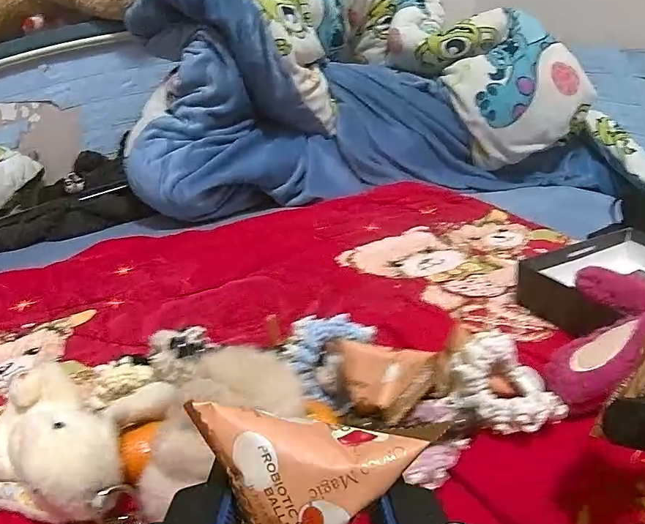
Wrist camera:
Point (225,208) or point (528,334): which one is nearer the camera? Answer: point (528,334)
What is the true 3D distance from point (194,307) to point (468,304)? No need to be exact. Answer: roughly 0.25 metres
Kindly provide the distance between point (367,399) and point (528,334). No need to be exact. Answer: roughly 0.18 metres
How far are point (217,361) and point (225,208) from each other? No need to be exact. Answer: roughly 0.62 metres
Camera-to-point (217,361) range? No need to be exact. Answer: roughly 0.19 metres
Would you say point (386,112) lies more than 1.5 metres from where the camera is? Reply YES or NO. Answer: NO
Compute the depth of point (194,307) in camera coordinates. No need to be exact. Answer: roughly 0.42 metres
